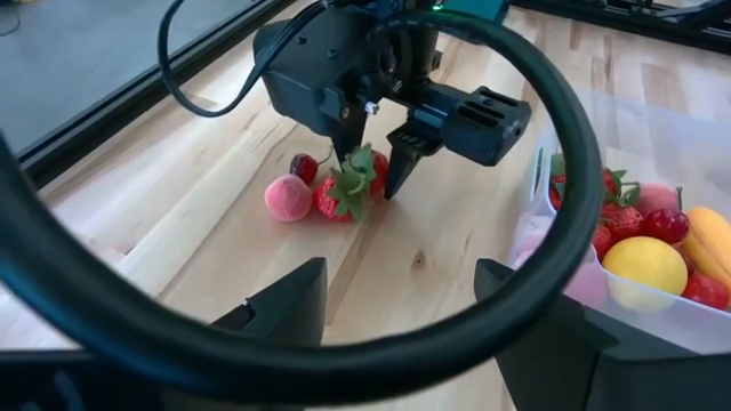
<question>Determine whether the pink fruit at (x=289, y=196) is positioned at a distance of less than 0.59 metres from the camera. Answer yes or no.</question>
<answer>Yes</answer>
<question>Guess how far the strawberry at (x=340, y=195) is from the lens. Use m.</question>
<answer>0.260 metres</answer>
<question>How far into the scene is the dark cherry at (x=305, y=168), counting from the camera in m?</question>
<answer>0.281 metres</answer>
